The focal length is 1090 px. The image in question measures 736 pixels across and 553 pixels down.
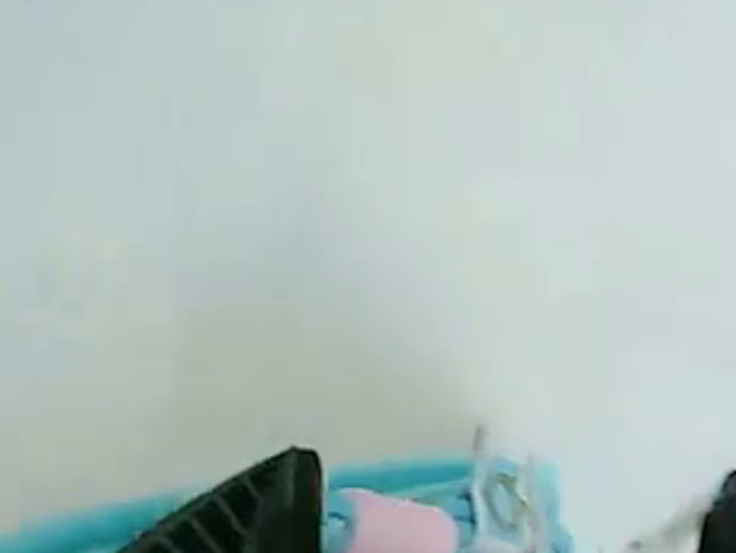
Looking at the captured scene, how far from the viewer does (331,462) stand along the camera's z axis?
39.3cm

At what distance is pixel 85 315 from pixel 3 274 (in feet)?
0.192

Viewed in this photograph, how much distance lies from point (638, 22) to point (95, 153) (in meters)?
0.252

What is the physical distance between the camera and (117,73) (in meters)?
0.525

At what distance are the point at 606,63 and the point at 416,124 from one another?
77mm

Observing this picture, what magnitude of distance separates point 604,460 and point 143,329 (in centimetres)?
20.6

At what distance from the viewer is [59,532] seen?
1.387 ft

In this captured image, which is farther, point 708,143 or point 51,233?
point 51,233

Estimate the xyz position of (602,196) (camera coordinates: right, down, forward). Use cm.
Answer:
(8.3, -2.8, 38.4)

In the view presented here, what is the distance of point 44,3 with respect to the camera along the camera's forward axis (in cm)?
57.3

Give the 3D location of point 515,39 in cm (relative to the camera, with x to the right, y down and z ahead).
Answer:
(5.7, -9.2, 42.7)

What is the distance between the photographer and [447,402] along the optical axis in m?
0.380

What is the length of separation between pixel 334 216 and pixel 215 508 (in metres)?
0.317

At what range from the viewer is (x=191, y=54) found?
50.7cm

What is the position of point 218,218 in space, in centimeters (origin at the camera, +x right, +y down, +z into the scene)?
(-6.3, -2.4, 46.2)

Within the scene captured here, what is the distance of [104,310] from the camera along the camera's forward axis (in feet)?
1.548

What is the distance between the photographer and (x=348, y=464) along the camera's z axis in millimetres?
389

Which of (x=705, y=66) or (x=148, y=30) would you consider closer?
(x=705, y=66)

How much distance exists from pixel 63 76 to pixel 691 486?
0.364 metres

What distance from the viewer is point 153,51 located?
1.707 ft

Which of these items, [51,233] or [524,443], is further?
[51,233]
